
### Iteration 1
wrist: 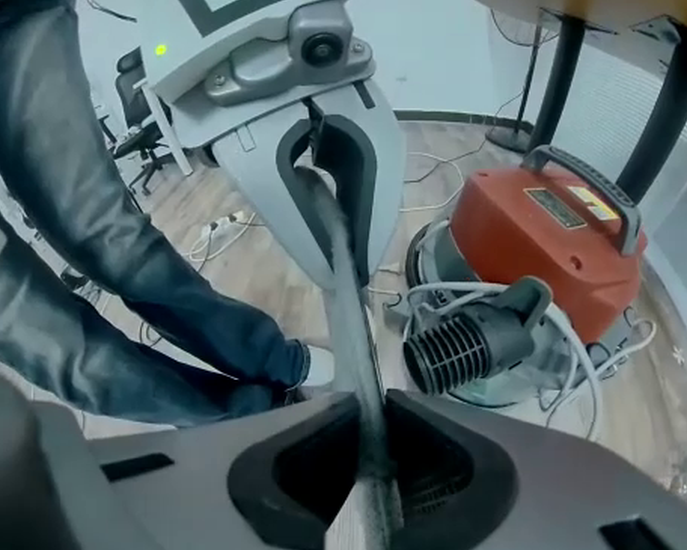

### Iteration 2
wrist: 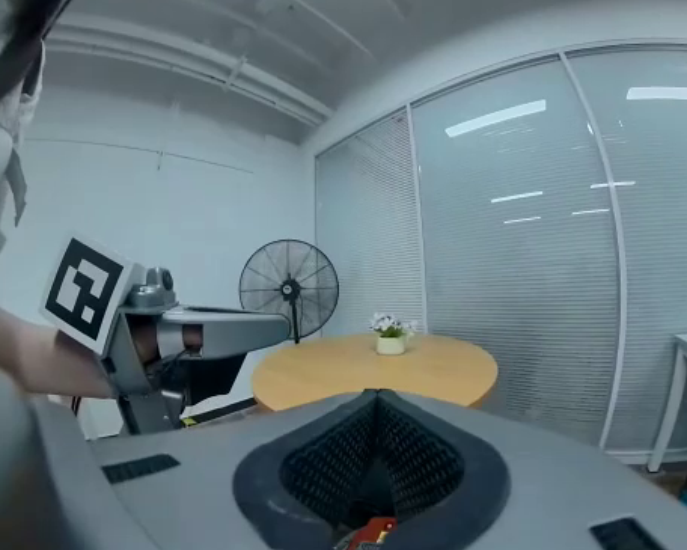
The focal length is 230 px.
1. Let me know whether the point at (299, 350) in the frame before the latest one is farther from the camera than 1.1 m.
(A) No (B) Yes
(A)
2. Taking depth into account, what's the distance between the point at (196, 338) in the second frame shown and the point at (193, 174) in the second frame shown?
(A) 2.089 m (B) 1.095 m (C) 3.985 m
(A)
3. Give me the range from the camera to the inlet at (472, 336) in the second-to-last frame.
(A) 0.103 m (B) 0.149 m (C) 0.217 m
(B)
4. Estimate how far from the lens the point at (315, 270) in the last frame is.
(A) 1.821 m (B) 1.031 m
(A)
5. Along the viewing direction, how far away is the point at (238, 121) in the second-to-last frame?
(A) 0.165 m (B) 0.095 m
(B)
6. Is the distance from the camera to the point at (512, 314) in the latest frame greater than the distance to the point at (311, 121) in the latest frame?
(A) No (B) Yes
(A)
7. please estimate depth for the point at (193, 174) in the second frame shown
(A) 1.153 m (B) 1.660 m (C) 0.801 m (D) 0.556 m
(B)
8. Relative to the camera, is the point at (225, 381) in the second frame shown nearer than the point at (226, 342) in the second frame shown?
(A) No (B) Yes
(A)
